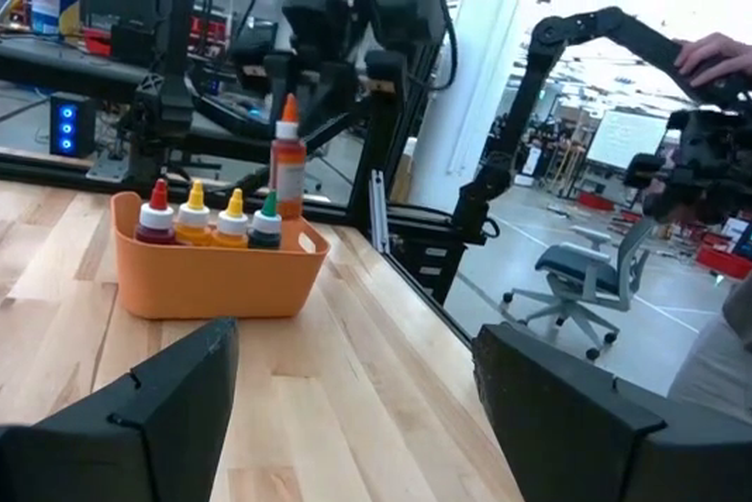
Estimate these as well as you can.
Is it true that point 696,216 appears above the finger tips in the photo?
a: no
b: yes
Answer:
b
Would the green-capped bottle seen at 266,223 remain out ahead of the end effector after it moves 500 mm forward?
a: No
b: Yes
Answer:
a
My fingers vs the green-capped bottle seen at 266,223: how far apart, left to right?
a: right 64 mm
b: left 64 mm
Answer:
b
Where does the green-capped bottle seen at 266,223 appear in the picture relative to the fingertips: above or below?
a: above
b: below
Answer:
a
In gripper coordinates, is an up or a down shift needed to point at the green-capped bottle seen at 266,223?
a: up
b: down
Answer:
b
